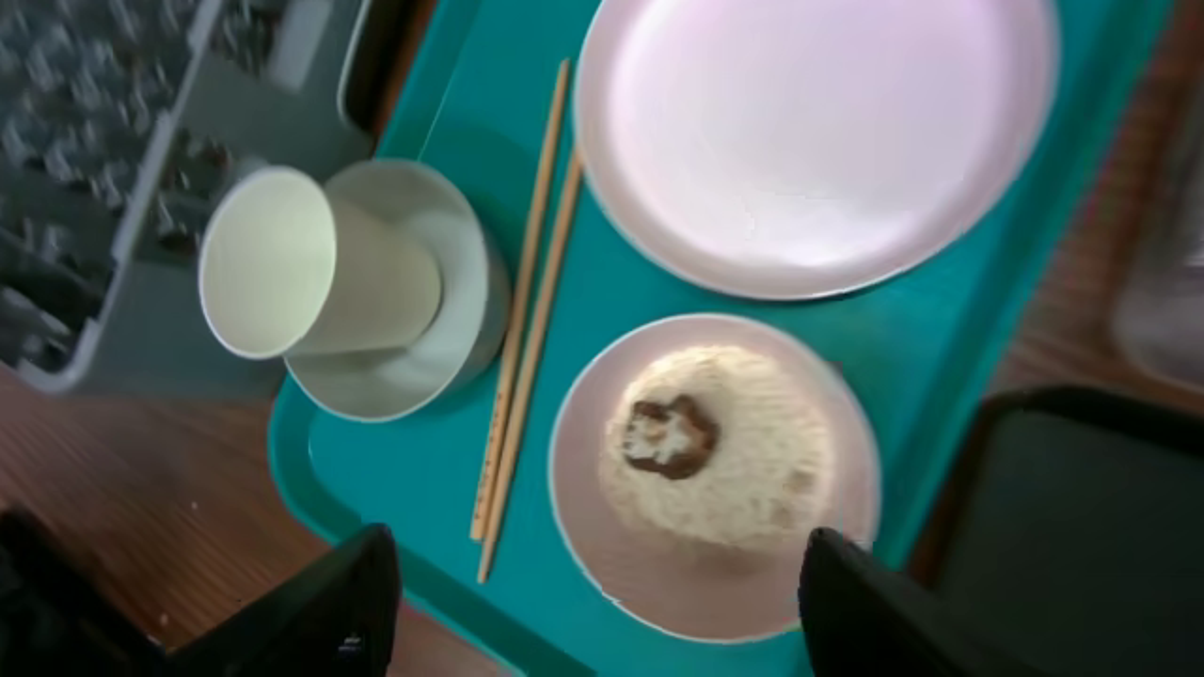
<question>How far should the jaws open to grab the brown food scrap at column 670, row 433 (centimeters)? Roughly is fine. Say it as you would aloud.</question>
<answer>Four centimetres.</answer>
